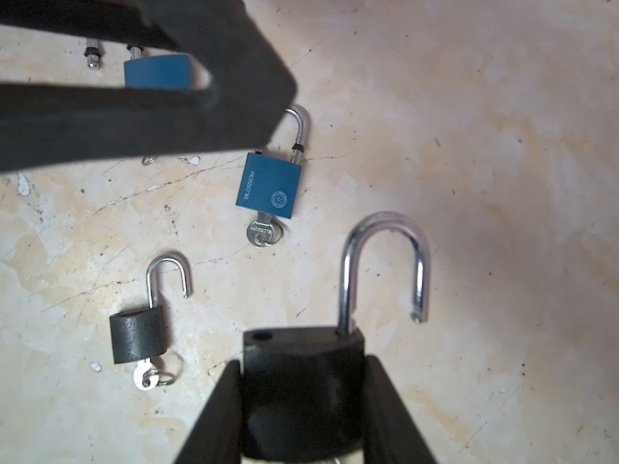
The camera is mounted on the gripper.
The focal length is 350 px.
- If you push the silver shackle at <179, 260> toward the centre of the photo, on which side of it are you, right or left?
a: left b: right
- a: left
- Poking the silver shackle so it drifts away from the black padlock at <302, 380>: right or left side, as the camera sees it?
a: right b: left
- a: right
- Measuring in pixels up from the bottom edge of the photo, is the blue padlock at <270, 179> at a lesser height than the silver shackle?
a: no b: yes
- a: no
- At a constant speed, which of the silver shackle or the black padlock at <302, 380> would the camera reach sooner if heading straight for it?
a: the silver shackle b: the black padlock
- b: the black padlock
